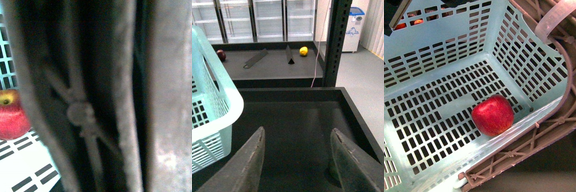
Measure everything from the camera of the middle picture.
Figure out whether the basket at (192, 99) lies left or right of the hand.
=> left
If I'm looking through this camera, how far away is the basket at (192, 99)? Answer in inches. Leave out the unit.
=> 16.6
